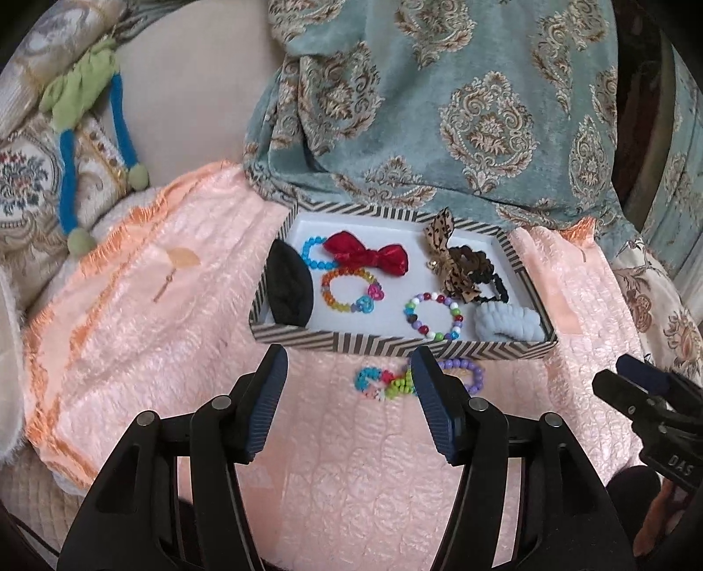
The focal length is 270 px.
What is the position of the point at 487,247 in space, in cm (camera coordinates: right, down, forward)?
(22.6, -6.6, 39.6)

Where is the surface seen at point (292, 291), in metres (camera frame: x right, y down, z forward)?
(-0.053, 0.003, 0.255)

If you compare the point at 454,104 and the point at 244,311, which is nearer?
the point at 244,311

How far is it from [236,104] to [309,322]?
1.655 ft

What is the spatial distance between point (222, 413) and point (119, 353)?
0.272m

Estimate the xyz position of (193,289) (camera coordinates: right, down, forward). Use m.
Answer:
(-0.194, 0.001, 0.302)

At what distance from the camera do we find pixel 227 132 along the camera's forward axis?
493 millimetres

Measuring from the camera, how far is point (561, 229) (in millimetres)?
448

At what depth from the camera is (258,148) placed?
0.436 m

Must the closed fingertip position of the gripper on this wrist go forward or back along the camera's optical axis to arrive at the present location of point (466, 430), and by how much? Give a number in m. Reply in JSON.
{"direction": "back", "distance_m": 0.064}

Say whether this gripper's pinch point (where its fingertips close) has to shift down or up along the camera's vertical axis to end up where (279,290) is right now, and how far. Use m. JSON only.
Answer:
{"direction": "up", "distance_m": 0.032}

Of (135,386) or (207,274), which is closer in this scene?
(135,386)

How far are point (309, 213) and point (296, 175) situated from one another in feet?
0.369

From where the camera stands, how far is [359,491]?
16.7 centimetres

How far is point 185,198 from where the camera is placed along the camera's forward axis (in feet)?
1.378

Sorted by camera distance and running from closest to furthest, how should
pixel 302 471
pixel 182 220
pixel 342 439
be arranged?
pixel 302 471 < pixel 342 439 < pixel 182 220

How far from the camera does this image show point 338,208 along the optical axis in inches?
15.37

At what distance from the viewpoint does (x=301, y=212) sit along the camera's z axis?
1.297ft

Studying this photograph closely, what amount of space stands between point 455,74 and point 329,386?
0.562 m

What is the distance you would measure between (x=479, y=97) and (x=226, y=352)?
0.587 metres

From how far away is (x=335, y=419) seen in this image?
20.8cm

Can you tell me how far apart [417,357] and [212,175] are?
538 mm

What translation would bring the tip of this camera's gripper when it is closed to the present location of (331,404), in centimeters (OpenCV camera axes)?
(-1.4, 6.5, 8.7)

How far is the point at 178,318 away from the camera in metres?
0.266

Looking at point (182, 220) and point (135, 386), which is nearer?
point (135, 386)

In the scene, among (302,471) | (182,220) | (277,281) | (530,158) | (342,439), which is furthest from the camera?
(530,158)

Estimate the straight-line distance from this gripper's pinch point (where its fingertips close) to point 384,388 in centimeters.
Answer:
11.9
